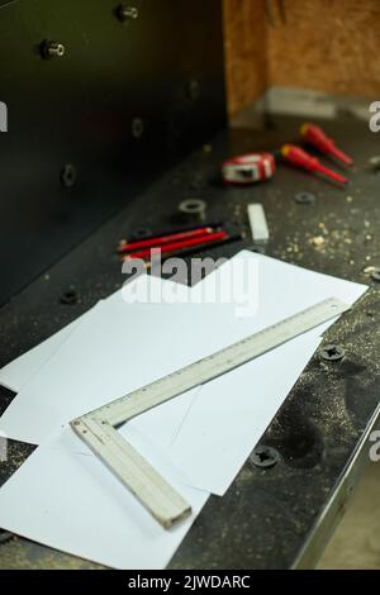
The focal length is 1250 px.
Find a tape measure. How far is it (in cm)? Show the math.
Location: (248, 169)
Opposite edges: (222, 172), (275, 163)
Size in the image = √((275 − 222)² + (172 − 163)²) = 54 px
True size ≈ 8.0 cm
Distance from the camera = focal length × true size / size in the image = 1250 × 8.0 / 54 = 185.2 cm
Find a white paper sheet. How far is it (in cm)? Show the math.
Location: (227, 417)
Opposite edges: (174, 460), (318, 341)
Size in the image = √((318 − 174)² + (460 − 341)²) = 187 px
True size ≈ 21.7 cm
Distance from the camera = focal length × true size / size in the image = 1250 × 21.7 / 187 = 145.1 cm
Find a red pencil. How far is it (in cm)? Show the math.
Location: (180, 244)
Opposite edges: (122, 258), (227, 233)
Size in the image = √((227 − 122)² + (258 − 233)²) = 108 px
True size ≈ 15.0 cm
Distance from the camera = focal length × true size / size in the image = 1250 × 15.0 / 108 = 173.6 cm
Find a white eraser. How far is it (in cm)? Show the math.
Location: (257, 222)
Opposite edges: (253, 203), (262, 241)
Size in the image = √((262 − 253)² + (241 − 203)²) = 39 px
True size ≈ 5.5 cm
Distance from the camera = focal length × true size / size in the image = 1250 × 5.5 / 39 = 176.3 cm
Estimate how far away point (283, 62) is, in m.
2.056
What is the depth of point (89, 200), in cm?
176.2
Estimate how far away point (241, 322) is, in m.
1.589
